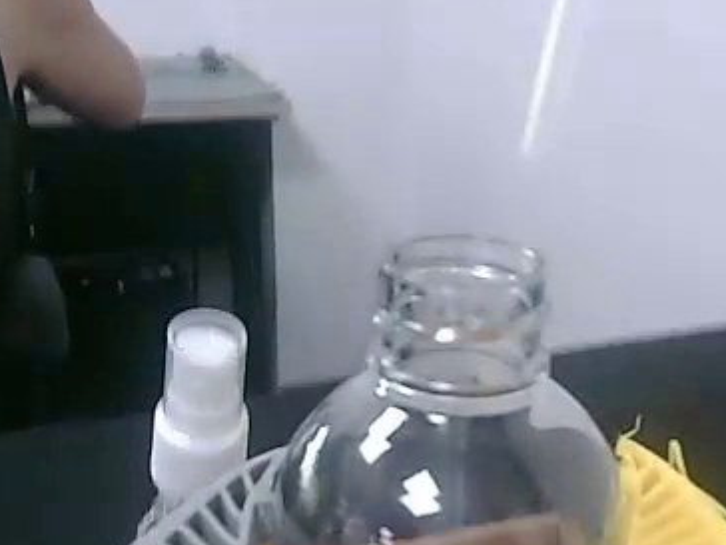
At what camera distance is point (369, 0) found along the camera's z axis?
1815mm

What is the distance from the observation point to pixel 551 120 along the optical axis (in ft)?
4.255

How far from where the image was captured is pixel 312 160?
1.890m

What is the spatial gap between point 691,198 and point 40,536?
2.790 feet

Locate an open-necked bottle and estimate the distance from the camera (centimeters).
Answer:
[445, 502], 10.1 centimeters

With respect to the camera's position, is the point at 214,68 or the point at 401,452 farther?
the point at 214,68

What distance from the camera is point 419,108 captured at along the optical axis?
169.6cm

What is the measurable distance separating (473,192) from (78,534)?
3.997ft

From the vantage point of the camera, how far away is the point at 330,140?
1881 millimetres

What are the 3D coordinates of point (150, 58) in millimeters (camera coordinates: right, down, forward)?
(-411, -414, 1811)

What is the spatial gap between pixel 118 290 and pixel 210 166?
28.4cm

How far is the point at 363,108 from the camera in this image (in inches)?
73.41

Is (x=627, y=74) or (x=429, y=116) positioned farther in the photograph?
(x=429, y=116)

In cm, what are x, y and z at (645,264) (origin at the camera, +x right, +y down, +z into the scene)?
(35.6, -1.0, 112.6)

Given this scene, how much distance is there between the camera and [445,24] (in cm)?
156.4

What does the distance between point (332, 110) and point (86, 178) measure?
0.499 metres

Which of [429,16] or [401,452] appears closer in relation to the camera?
[401,452]

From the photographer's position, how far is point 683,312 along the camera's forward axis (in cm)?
106.7
